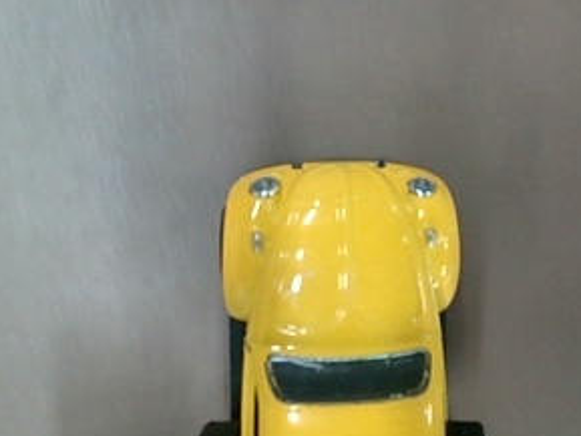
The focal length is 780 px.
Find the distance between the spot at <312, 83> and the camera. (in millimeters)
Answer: 168 mm.
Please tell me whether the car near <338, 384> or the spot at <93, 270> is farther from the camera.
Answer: The spot at <93, 270>.
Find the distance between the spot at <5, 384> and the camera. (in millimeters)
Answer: 174 mm.
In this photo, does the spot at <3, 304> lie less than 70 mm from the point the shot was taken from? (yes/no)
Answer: No.
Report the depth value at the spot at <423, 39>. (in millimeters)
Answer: 167 mm.
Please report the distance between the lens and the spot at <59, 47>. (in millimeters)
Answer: 166 mm.
